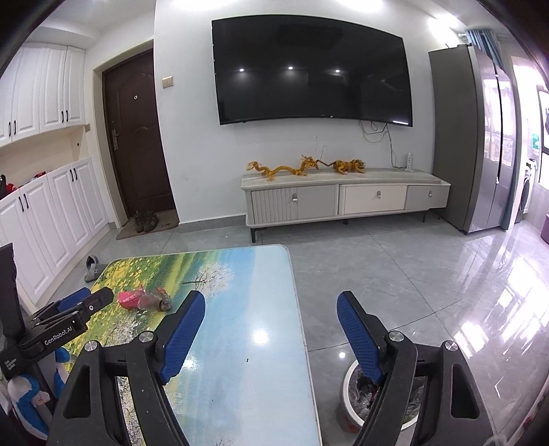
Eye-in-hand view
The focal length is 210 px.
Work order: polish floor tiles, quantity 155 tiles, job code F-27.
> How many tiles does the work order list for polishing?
155 tiles
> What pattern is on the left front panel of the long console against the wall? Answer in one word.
Stripes
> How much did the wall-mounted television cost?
Can't tell from the photo.
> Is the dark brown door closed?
Yes, the dark brown door is closed.
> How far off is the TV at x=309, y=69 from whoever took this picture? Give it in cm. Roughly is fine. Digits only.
109
